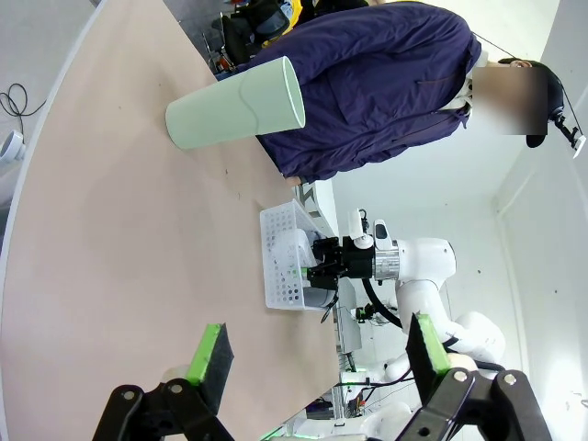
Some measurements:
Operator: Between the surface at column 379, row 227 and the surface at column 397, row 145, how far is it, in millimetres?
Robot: Approximately 313mm.
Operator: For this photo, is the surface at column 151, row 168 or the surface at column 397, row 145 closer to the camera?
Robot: The surface at column 151, row 168.
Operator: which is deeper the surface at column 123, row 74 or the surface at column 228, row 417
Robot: The surface at column 228, row 417.
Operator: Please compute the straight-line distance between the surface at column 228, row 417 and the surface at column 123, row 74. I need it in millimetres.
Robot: Approximately 444mm.
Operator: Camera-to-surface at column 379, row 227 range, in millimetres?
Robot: Approximately 670mm.
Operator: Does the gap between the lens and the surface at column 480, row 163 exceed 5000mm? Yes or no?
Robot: No.
